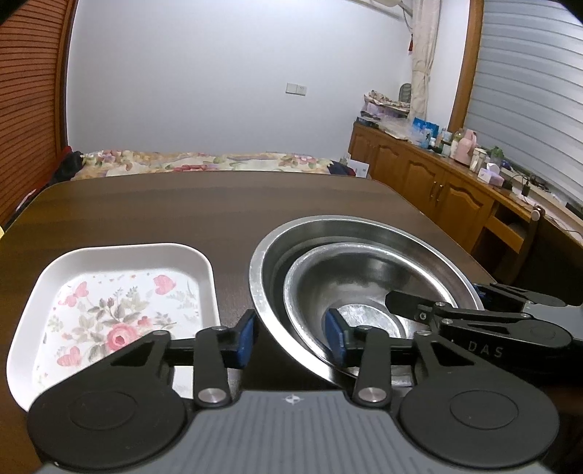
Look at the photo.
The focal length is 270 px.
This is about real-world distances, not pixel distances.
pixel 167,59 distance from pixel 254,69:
0.7 m.
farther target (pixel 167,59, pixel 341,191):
Pixel 167,59.
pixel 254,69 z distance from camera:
1.8 m.
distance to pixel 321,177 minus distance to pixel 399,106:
-1.4 m.
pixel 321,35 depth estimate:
1.7 m.
